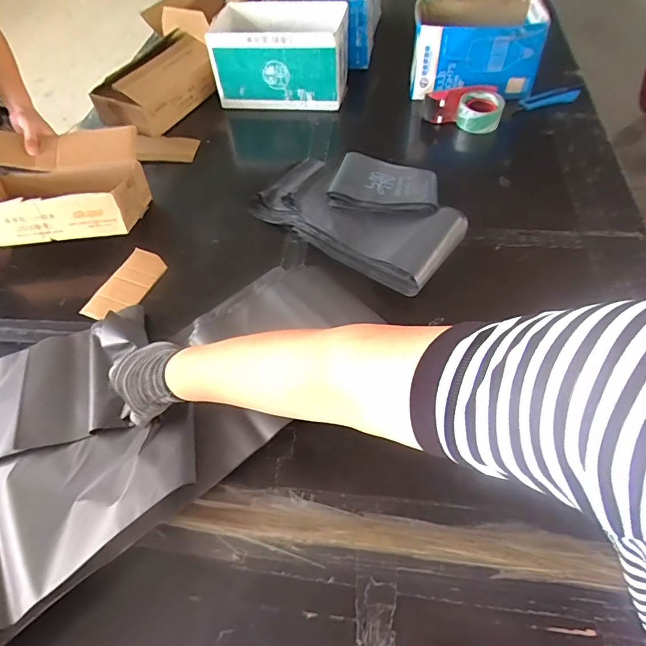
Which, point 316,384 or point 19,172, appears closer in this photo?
point 316,384

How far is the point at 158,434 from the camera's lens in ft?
1.771

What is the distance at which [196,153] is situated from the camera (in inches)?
39.67

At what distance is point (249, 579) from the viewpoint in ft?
1.563

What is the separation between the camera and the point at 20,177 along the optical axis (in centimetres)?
87.4

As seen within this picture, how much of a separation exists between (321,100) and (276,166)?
261mm

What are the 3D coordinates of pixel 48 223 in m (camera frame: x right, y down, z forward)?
(-0.484, -0.174, 0.763)

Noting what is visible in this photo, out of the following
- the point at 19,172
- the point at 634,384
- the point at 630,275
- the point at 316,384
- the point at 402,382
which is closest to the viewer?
the point at 634,384

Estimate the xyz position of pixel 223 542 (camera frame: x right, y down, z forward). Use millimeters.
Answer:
(-115, 254, 500)

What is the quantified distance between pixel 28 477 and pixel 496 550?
0.556 metres

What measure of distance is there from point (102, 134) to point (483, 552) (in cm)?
100.5

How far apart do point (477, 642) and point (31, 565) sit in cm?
46.5

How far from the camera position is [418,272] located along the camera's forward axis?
68.5 cm

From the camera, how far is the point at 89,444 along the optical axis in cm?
56.2

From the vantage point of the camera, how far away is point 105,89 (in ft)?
3.333

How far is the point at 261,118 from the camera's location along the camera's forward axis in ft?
3.750

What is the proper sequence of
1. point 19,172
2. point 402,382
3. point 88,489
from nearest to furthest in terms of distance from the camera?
point 402,382 → point 88,489 → point 19,172

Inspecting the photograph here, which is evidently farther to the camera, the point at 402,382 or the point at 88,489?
the point at 88,489

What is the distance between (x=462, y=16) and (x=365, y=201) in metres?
0.798

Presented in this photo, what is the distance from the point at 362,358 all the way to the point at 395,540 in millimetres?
269

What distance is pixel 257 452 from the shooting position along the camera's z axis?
0.569 meters

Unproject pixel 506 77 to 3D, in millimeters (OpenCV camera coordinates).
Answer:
(407, -543, 960)

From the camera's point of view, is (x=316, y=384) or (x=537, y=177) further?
(x=537, y=177)
